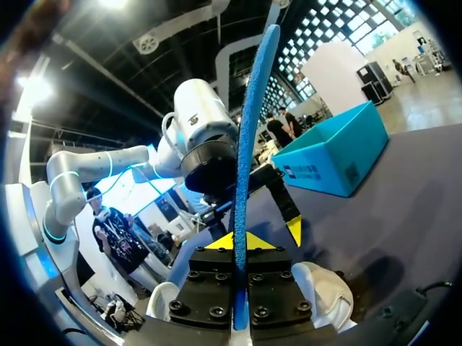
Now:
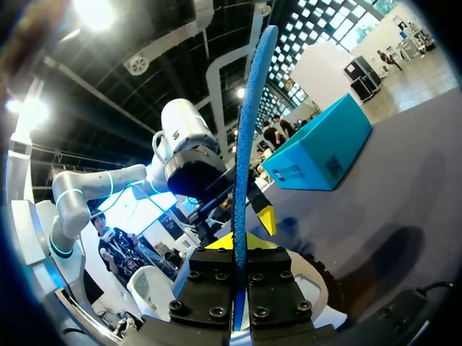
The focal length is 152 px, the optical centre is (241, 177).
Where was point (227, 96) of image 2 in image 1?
[234, 83]
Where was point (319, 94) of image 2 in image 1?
[329, 92]
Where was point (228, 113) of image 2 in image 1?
[234, 99]
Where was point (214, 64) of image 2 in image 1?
[224, 50]
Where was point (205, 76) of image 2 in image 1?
[214, 61]
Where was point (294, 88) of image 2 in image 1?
[303, 82]
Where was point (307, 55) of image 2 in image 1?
[321, 52]
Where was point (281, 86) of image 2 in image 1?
[290, 78]
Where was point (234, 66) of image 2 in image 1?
[245, 54]
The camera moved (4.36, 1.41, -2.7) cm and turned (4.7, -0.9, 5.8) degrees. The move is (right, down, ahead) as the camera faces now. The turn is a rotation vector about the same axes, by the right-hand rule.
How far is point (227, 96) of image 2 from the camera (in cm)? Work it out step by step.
Same point in image 1: (234, 83)
Lens distortion: too large to triangulate
Estimated depth ≈ 661.0 cm
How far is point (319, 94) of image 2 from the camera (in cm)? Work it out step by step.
Same point in image 1: (329, 92)
Lens distortion: too large to triangulate
Estimated depth ≈ 461.2 cm
